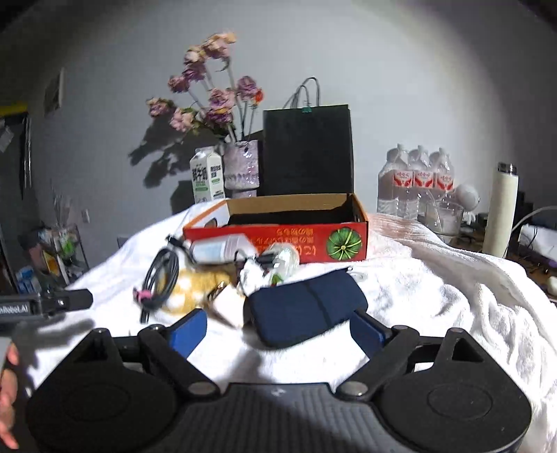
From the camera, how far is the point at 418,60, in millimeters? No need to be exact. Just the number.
504
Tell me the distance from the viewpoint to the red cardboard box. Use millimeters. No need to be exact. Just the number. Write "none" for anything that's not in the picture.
412
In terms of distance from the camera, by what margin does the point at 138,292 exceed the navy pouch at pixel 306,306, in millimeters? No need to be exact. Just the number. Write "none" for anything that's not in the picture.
56
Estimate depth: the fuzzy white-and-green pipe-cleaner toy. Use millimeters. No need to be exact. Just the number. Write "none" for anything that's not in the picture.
none
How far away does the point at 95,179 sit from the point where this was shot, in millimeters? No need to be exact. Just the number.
1168
